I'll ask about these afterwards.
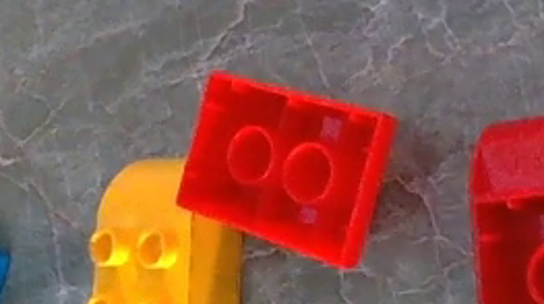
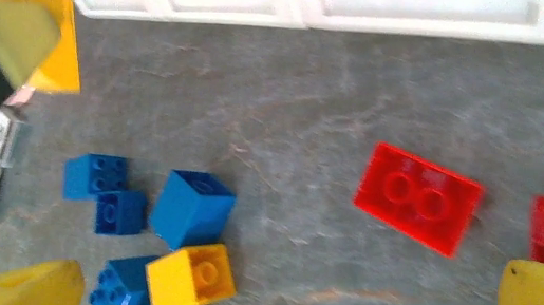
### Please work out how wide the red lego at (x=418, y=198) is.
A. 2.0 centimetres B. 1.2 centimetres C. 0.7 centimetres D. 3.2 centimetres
D. 3.2 centimetres

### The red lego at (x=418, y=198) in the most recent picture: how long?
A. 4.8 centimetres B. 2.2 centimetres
A. 4.8 centimetres

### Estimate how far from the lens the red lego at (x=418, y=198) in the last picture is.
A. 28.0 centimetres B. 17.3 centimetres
B. 17.3 centimetres

